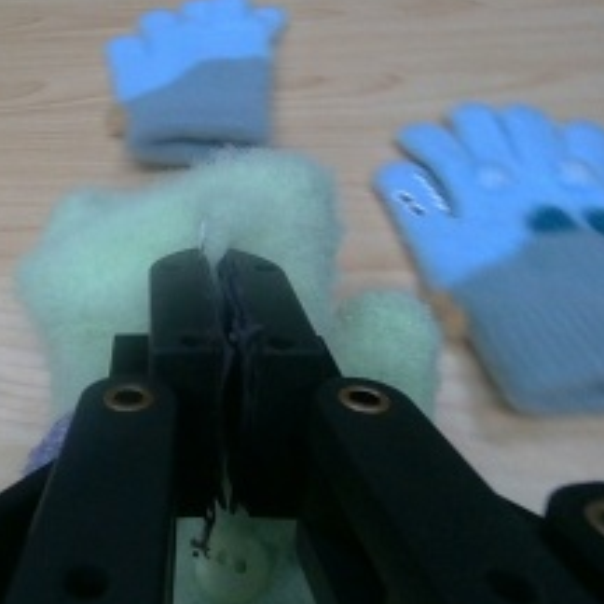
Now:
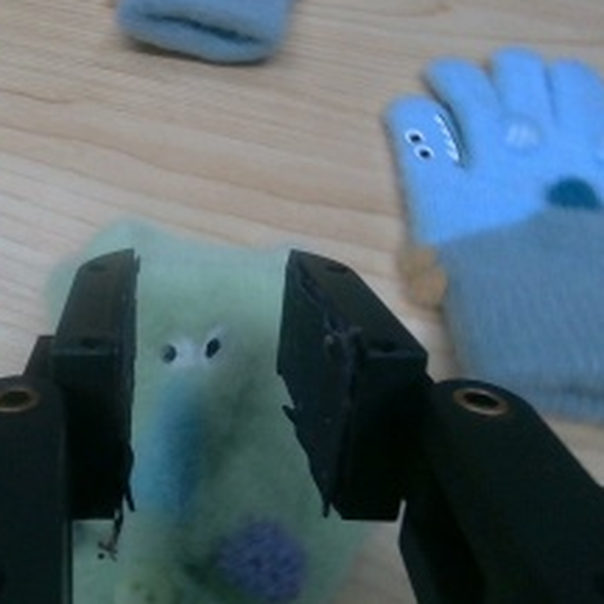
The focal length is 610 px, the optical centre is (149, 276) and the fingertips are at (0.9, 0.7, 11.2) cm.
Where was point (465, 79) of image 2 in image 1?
[432, 138]
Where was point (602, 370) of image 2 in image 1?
out of view
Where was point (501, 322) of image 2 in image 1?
[522, 342]
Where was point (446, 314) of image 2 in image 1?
[474, 345]
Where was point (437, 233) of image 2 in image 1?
[446, 276]
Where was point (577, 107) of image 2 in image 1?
[532, 144]
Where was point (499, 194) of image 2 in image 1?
[489, 232]
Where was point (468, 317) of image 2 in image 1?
[492, 343]
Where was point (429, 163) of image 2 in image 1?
[422, 217]
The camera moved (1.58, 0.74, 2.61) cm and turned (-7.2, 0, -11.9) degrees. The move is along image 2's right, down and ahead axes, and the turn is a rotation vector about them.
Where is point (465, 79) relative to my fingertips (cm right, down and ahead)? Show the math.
In image 1: (432, 138)
Lens distortion: small
With the camera's turn undone = (432, 138) rotated by (7.2, 0, 11.9) degrees = (472, 120)
Parallax in y = 120 - 79 = 41 px
Pixels from centre = 120 - 276 = -156 px
Depth = (focal length * move down - pixels from centre * move ahead) / parallax = (610 * 0.74 - (-156) * 2.61) / 41 = (451.4 - (-407.16)) / 41 = 858.56 / 41 = 20.9 cm
Right of the camera = (x - centre x) * depth / focal length = (465 - 149) * 20.9 / 610 = 10.8 cm
Down from the camera = (y - centre y) * depth / focal length = (79 - 276) * 20.9 / 610 = -6.7 cm
From the fingertips = (right, down, depth) - fingertips = (10.8, -6.7, 20.9) - (0.9, 0.7, 11.2) = (9.9, -7.4, 9.7) cm
Would closing now pinch that exact spot? no
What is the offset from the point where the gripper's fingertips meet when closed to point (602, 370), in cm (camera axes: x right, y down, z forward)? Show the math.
In image 1: out of view, so can't triangulate
Depth by eye: about 13.4 cm
Right of the camera: about 10.1 cm
Down from the camera: about 2.1 cm
From the fingertips = (right, down, depth) - fingertips = (10.1, 2.1, 13.4) - (0.9, 0.7, 11.2) = (9.2, 1.4, 2.2) cm
Would closing now pinch that exact spot? no
